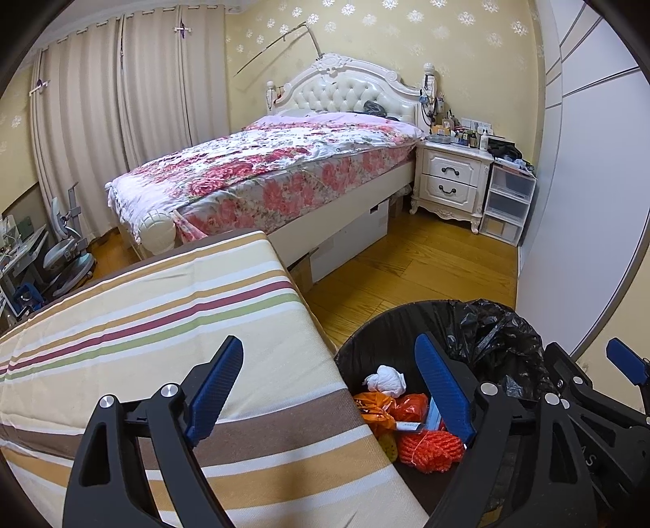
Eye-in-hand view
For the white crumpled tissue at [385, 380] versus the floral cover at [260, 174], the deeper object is the floral cover.
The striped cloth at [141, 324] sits twenty centimetres from the camera.
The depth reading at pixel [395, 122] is one hundred forty-one centimetres.
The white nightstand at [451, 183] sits one hundred forty-four centimetres from the camera.
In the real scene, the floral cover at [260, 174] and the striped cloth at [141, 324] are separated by sixty centimetres, point to point.
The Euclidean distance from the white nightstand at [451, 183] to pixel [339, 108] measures one hundred twenty-eight centimetres.
